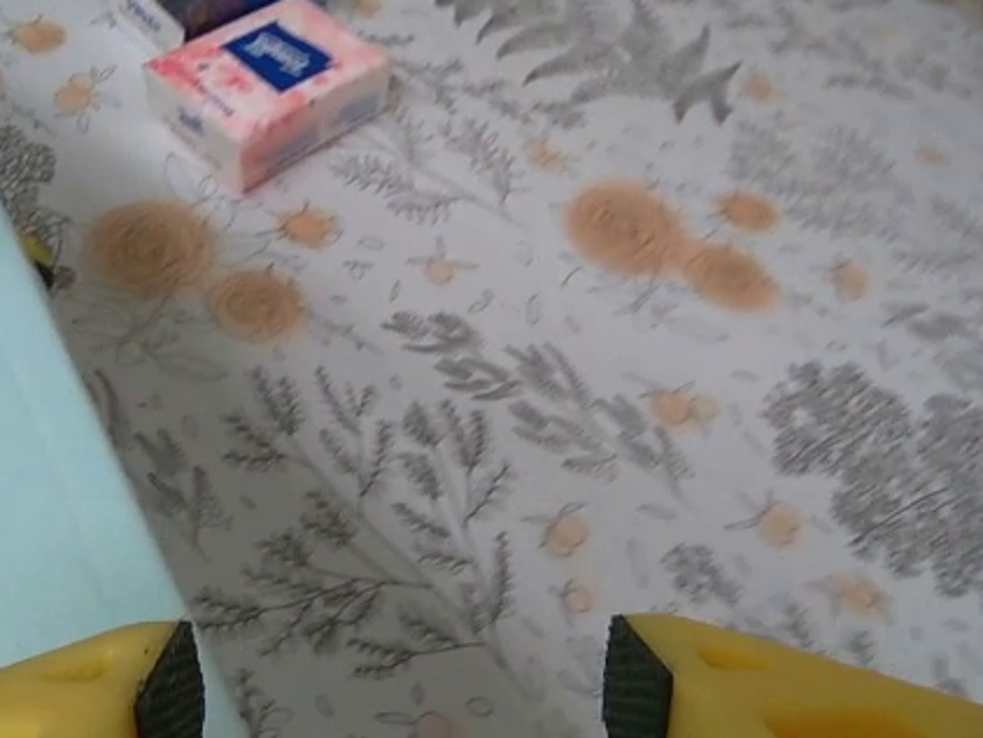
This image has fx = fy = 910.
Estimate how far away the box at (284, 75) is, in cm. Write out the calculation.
True size ≈ 7.5 cm
Edge pixels: (179, 137), (354, 35)
Size in the image = sqrt((354 - 179)^2 + (137 - 35)^2) = 203 px
Depth = focal length * true size / size in the image = 910 * 7.5 / 203 = 33.6 cm
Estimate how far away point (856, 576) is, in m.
0.271
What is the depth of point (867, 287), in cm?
34.4
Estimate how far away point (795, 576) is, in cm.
26.8
